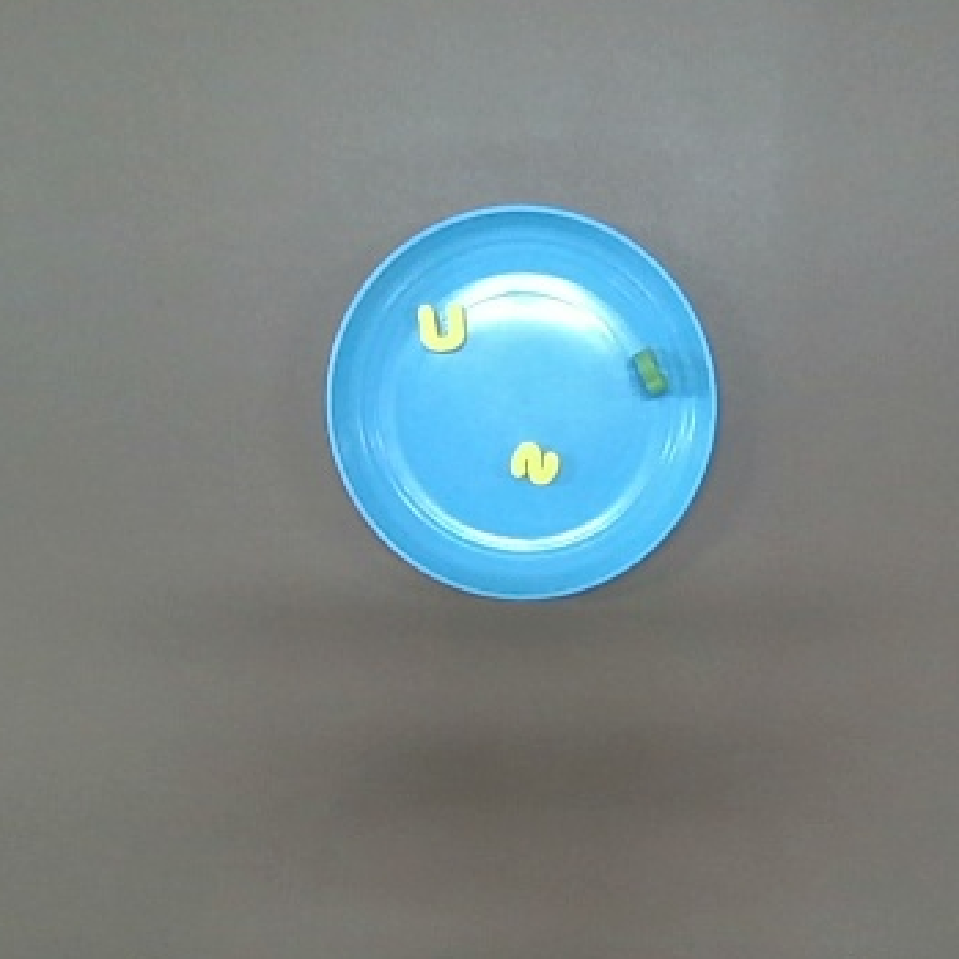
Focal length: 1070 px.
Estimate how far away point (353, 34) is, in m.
0.53
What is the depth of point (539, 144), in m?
0.54
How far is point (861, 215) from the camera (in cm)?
54.4
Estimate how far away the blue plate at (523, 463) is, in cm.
54.0
